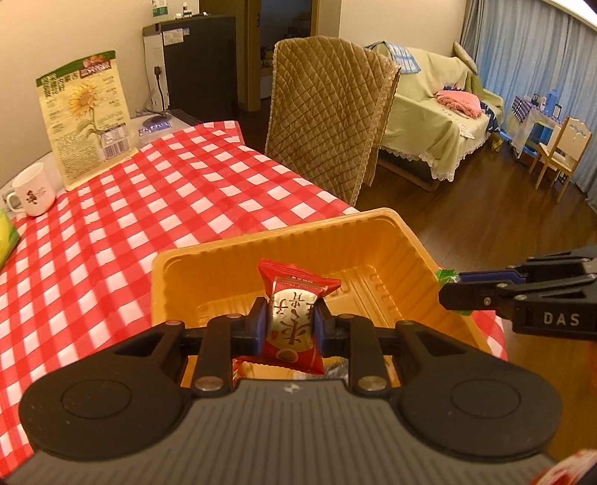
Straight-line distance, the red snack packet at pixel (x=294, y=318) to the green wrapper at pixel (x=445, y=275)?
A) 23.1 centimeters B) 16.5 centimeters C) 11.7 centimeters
C) 11.7 centimeters
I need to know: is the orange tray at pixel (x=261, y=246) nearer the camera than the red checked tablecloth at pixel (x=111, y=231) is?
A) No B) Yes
B) Yes
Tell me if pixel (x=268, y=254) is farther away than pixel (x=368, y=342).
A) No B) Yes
B) Yes
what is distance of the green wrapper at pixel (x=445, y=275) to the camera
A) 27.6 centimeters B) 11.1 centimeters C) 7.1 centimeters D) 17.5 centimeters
D) 17.5 centimeters
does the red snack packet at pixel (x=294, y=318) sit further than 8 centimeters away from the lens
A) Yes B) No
A) Yes
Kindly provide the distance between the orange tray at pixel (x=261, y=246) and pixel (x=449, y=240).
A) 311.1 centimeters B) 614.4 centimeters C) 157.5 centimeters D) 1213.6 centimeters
C) 157.5 centimeters
